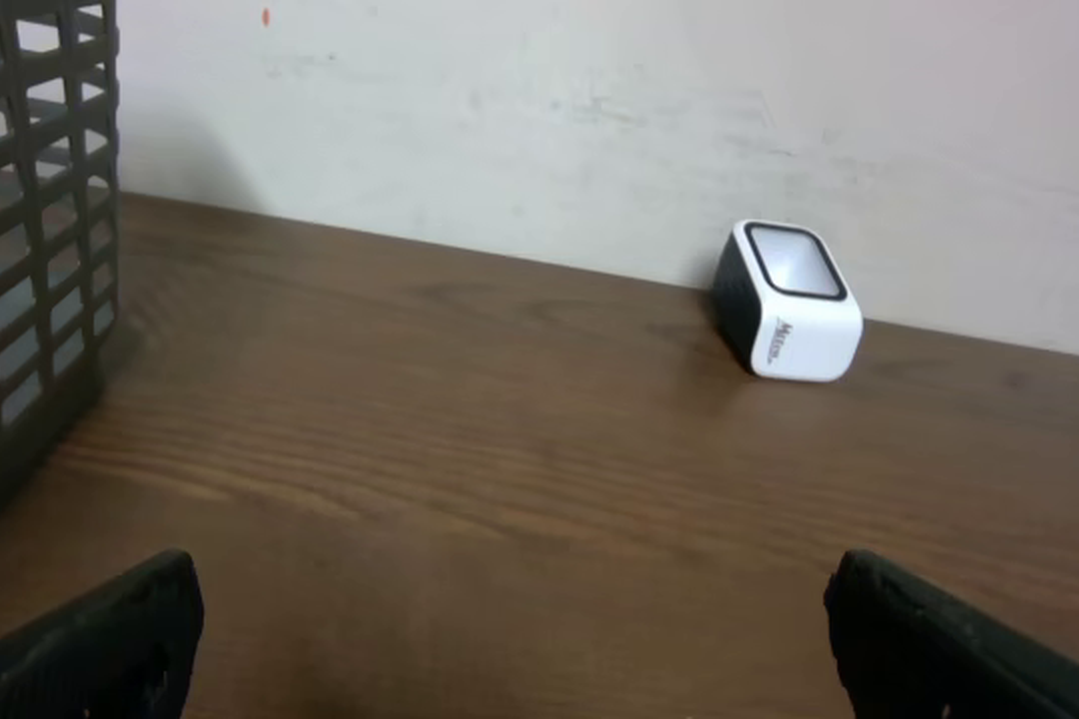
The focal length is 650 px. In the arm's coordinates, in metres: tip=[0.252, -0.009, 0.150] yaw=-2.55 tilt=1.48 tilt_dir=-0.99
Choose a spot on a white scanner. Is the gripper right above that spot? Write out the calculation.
White scanner: at (790, 300)
Where the gripper would land: below the picture
Error right in the picture: about 0.225 m
Error up in the picture: about 0.368 m
Picture right, in the arm's axes = (cos(yaw), sin(yaw)) = (cos(-2.55), sin(-2.55)) = (-0.830, -0.558)
Picture up, in the arm's axes = (-sin(yaw), cos(yaw)) = (0.558, -0.830)
Move = error right * picture right + error up * picture up = 0.225 * (-0.830, -0.558) + 0.368 * (0.558, -0.830) = (0.019, -0.431) m
Target = tip + move = (0.252, -0.009) + (0.019, -0.431) = (0.271, -0.440) m
Distance to move = sqrt(0.019^2 + (-0.431)^2) = 0.431 m
Lined up (within 0.02 m)? 0.431 >= 0.02, so no
